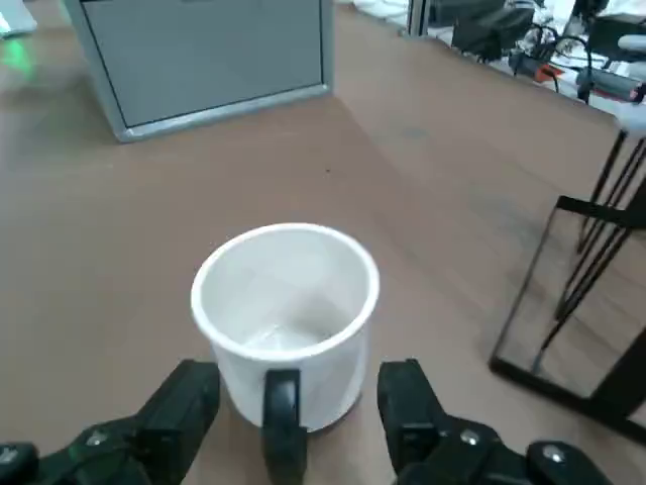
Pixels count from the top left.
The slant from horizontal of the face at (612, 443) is 0 deg.
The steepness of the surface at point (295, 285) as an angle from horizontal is 83 deg.
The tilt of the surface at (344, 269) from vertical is 8 deg.
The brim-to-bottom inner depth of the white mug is 81 mm.
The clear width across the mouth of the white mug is 87 mm.
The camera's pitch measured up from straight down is 50 deg.
